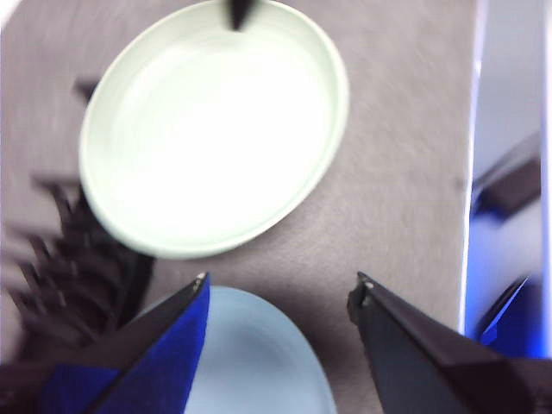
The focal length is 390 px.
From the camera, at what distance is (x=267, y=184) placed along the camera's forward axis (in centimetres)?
33.8

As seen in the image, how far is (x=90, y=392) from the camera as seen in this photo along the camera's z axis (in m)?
0.064

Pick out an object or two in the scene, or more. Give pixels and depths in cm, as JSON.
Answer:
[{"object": "blue plate", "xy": [251, 362], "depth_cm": 29.8}, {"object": "green plate", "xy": [215, 128], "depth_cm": 32.5}, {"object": "rack", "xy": [78, 259], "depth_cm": 33.7}]

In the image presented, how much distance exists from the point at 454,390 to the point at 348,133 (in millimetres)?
305

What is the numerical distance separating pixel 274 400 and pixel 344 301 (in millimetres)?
86

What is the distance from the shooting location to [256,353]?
0.981ft

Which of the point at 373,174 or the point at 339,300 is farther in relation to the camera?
the point at 373,174

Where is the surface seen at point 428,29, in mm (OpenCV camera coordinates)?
(141, -173, 382)

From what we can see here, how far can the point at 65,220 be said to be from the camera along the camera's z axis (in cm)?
38.0

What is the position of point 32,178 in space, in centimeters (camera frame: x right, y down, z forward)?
(-31.6, -3.6, 49.7)

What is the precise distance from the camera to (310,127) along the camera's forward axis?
348mm

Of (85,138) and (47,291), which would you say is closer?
(85,138)

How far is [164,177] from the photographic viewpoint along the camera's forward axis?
32.6 cm

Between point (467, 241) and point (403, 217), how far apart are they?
0.159ft

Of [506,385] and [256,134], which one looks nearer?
[506,385]

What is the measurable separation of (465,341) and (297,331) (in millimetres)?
202

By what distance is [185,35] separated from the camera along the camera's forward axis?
324 millimetres

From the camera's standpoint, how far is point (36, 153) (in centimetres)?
51.5
